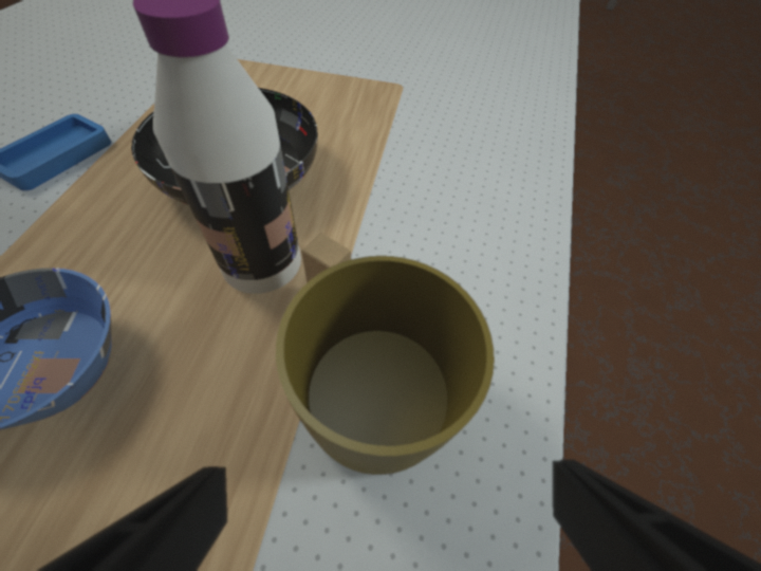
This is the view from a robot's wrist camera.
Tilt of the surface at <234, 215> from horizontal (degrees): 90°
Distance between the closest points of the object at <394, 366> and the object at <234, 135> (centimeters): 5.1 centimetres
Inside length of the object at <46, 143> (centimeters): 6.9 centimetres
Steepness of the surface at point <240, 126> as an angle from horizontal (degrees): 65°
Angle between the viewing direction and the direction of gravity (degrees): 35°
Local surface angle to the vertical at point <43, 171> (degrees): 1°
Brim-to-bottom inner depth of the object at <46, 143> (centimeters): 0.8 centimetres
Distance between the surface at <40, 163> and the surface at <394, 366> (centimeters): 31.1 centimetres
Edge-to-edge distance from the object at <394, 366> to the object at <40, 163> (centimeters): 26.6 centimetres
